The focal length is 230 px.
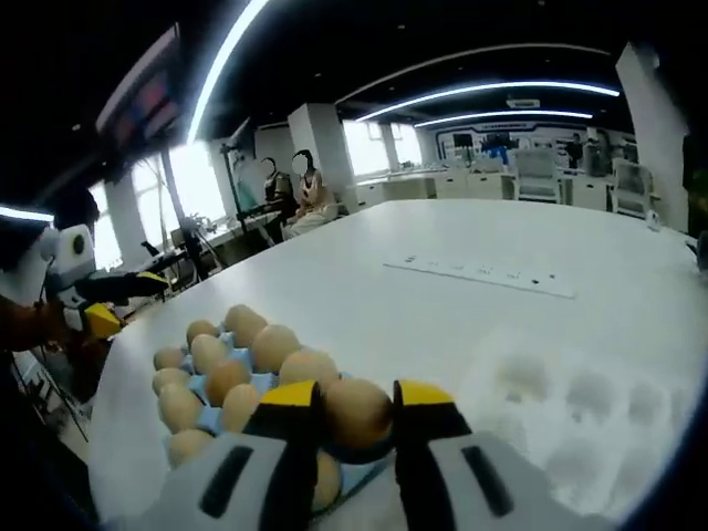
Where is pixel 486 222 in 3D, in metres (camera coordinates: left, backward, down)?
(-0.307, -0.485, -0.122)

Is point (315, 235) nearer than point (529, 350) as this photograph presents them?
No

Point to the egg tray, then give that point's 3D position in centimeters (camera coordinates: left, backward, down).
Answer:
(201,385), at (12.5, -14.0, 9.0)

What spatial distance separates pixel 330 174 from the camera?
12.868 ft

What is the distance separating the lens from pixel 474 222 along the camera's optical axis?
50.4 centimetres

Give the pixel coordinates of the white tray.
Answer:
(575,401)

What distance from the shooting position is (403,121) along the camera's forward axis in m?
5.396

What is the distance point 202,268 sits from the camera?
713mm

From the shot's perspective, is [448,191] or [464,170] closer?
[464,170]

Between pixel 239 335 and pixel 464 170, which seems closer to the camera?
pixel 239 335

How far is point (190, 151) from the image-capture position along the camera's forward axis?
3000 mm

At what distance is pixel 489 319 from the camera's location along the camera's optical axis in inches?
7.90

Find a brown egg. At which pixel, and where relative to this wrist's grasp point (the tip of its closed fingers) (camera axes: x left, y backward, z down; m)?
[356,416], offset (0.011, 0.044, 0.004)

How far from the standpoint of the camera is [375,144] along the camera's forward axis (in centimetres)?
531.9

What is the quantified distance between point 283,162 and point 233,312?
5054 millimetres

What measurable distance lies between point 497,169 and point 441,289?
2350 mm

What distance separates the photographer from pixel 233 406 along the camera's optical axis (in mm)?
104

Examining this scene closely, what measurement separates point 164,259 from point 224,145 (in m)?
1.431

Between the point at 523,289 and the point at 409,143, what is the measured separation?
22.642 feet

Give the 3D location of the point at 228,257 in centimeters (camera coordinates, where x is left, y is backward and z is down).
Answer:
(123.7, -199.2, -16.1)
